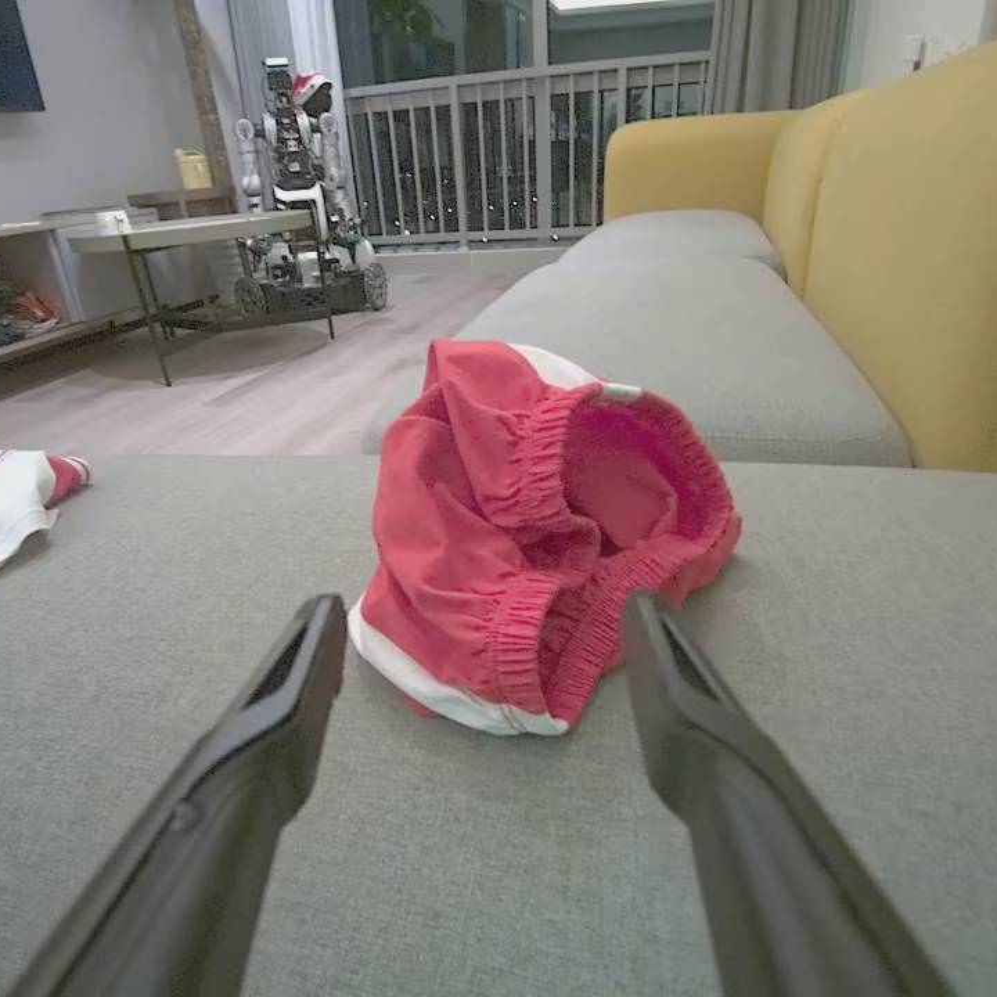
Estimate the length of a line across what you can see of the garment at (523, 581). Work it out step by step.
Real size ~ 13.5 cm
Edges: (467, 725), (602, 382)
Size in the image = sqrt((602 - 467)**2 + (725 - 382)**2) = 369 px
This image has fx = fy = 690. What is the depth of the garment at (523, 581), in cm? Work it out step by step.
Depth = focal length * real size / size in the image = 690 * 13.5 / 369 = 25.2 cm
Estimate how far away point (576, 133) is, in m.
3.479
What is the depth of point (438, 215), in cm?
386.5
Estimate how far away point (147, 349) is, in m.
2.674
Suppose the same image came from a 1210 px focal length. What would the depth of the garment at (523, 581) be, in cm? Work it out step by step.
Depth = focal length * real size / size in the image = 1210 * 13.5 / 369 = 44.3 cm
